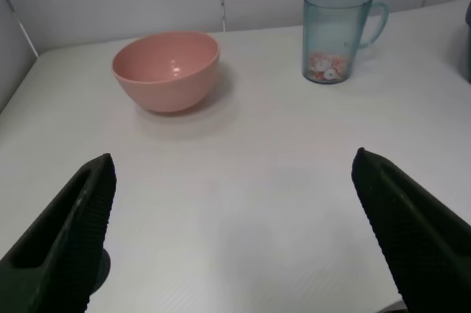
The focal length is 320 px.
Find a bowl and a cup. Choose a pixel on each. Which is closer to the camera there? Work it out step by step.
Bowl: pixel (167, 70), depth ≈ 50.1 cm
Cup: pixel (333, 39), depth ≈ 41.1 cm
Depths: 41.1 < 50.1
Closer to the camera: cup
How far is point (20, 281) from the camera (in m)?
0.07
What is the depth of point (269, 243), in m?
0.30
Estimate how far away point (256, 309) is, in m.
0.26
